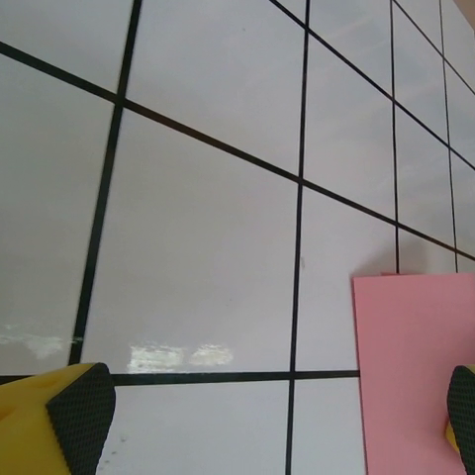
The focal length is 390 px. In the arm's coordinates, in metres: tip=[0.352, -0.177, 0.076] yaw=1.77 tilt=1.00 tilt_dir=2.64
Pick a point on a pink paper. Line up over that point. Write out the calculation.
Pink paper: at (419, 329)
Spot straight below the gripper: (148, 366)
Offset right in the image ~ 0.155 m
Offset up in the image ~ 0.014 m
Image right, in the arm's axes = (cos(yaw), sin(yaw)) = (cos(1.77), sin(1.77)) = (-0.198, 0.980)
Image up, in the arm's axes = (-sin(yaw), cos(yaw)) = (-0.980, -0.198)
Move = offset right * image right + offset up * image up = 0.155 * (-0.198, 0.980) + 0.014 * (-0.980, -0.198) = (-0.044, 0.149) m
Target = tip + move = (0.352, -0.177) + (-0.044, 0.149) = (0.308, -0.028) m
Length of the move = sqrt((-0.044)**2 + 0.149**2) = 0.155 m
Lined up to begin with (within 0.02 m)? 0.155 >= 0.02, so no
